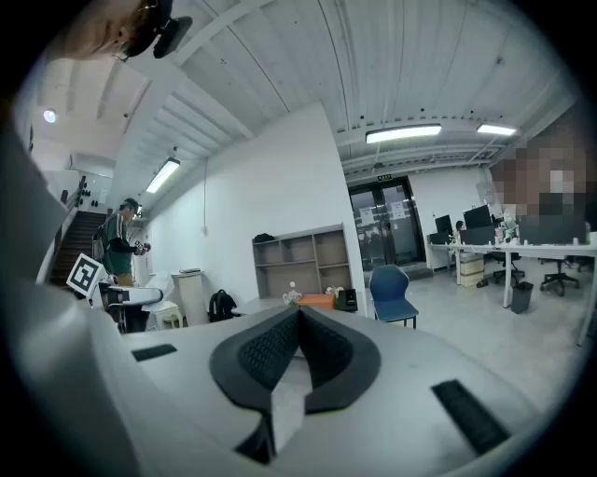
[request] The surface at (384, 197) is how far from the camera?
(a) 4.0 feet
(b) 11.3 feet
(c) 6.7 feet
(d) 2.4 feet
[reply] b
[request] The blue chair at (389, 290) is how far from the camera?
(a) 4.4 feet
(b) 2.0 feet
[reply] a
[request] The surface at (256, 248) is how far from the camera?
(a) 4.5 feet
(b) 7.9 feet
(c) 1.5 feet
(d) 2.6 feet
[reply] a
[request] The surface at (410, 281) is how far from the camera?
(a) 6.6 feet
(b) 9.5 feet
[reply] b
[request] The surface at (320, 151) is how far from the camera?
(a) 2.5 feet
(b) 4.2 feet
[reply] b
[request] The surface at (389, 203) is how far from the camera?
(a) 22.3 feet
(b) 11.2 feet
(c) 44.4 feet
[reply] b
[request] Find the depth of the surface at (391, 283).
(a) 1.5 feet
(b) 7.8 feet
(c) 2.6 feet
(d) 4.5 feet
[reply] d
